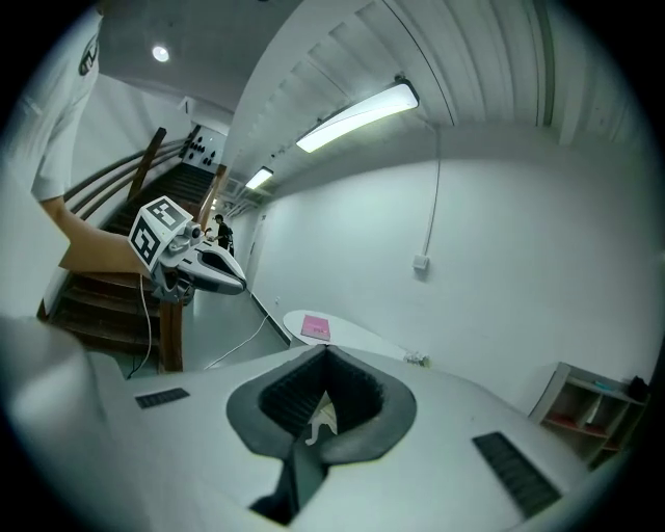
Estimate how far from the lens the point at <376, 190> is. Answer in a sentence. I'd say 1.35 m.
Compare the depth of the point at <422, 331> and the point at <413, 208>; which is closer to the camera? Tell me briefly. Closer: the point at <422, 331>
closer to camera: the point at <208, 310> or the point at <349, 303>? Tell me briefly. Going with the point at <349, 303>.
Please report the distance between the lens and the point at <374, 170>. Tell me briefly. Depth: 1.41 m.
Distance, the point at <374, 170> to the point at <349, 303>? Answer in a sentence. I'd say 1.32 m.
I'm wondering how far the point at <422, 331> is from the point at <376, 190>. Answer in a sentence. It's about 1.23 m.
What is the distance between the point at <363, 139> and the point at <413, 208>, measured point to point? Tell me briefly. roughly 1.12 m
